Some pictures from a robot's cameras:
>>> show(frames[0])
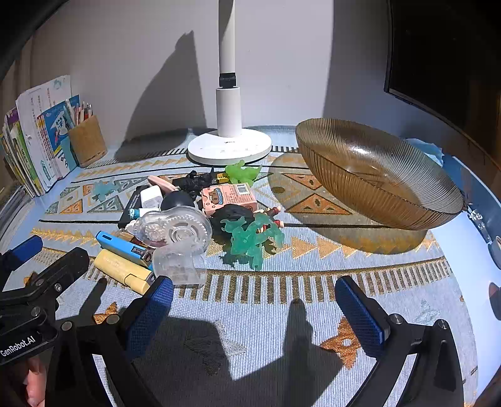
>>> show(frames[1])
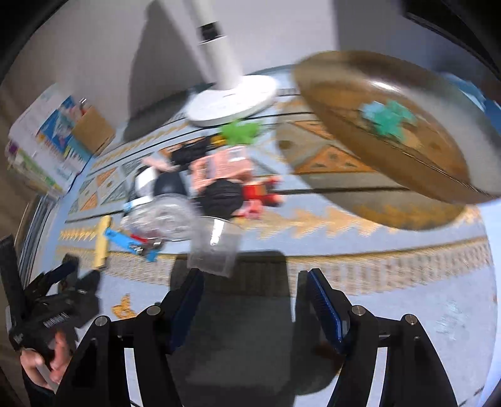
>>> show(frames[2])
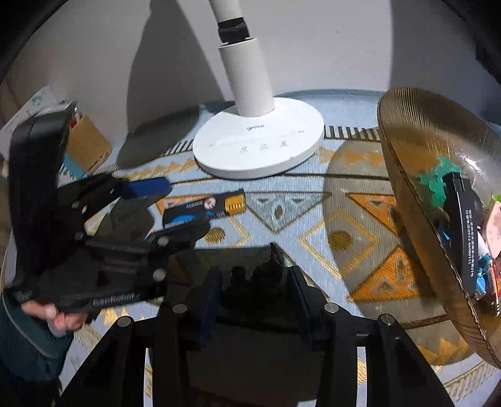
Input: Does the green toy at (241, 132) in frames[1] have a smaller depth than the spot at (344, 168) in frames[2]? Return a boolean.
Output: False
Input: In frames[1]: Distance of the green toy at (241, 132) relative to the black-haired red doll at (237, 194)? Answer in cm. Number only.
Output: 10
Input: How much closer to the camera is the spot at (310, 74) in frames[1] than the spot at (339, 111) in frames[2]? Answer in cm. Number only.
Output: 4
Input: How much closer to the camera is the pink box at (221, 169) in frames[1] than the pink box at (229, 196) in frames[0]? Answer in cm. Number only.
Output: 4
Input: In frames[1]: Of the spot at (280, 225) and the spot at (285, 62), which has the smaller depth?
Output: spot at (280, 225)
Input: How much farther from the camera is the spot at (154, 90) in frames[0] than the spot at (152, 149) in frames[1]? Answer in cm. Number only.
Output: 6
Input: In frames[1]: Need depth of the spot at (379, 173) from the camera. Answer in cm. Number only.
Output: 15
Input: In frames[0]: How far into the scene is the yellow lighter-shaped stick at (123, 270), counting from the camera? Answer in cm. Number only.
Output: 14
